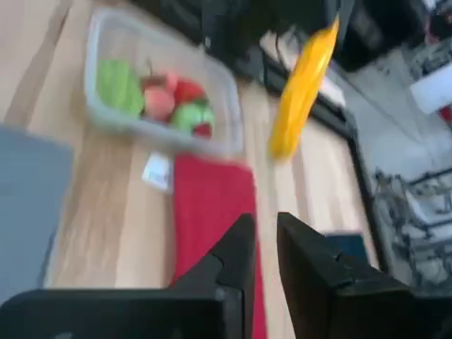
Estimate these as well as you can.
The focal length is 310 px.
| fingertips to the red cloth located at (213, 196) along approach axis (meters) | 0.209 |
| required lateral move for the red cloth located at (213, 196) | left |
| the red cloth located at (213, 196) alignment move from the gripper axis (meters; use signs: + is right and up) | (-0.037, -0.088) |
